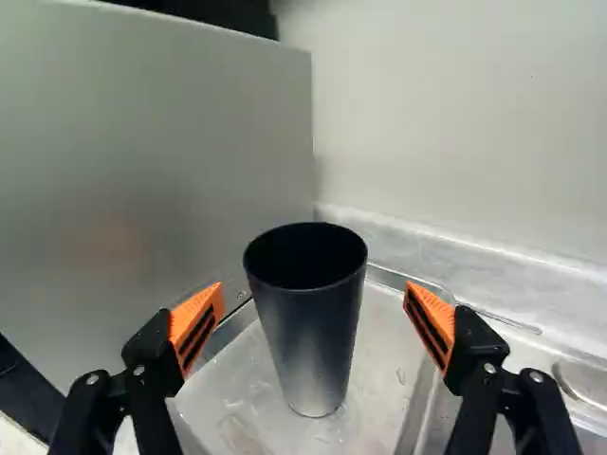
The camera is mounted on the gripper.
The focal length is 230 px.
the shiny metal tray at (380, 332) z distance from camera - 299 mm
pixel (276, 61) distance from lens - 244 mm
depth of the dark tumbler-shaped cup at (313, 332) - 146 mm
